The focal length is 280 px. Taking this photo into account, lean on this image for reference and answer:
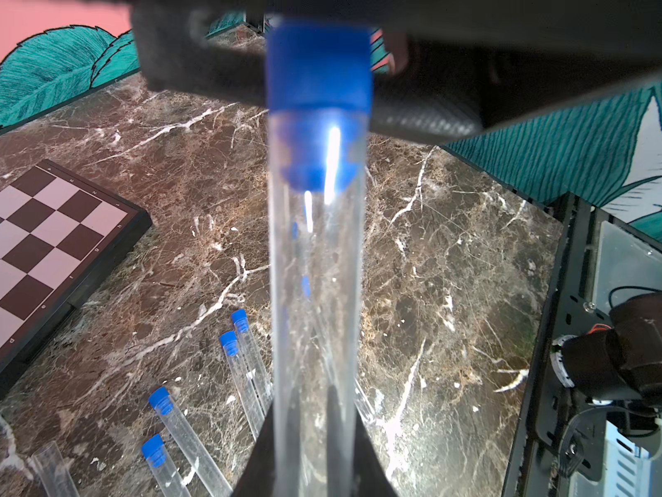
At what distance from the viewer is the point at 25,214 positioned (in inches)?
10.58

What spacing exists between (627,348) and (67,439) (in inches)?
19.76

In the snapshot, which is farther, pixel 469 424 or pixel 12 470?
pixel 469 424

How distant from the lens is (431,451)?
0.291 m

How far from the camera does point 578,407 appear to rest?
13.19 inches

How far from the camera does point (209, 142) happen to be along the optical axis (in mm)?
408

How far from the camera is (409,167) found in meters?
0.476

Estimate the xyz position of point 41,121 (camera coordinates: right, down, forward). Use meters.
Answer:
(-0.415, -0.170, 0.356)

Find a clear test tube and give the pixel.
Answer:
(315,301)

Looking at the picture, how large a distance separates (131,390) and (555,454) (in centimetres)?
42.7

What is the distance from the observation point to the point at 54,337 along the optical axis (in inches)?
9.92

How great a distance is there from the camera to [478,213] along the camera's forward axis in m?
0.461

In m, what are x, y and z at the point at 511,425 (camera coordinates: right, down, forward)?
(0.190, 0.176, 0.322)

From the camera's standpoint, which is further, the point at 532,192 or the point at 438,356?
the point at 532,192

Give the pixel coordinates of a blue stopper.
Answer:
(317, 65)

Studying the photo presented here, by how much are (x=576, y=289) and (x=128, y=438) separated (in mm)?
559

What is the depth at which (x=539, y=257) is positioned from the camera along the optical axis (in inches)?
17.52

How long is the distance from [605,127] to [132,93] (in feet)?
2.397

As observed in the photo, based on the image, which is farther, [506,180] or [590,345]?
[506,180]
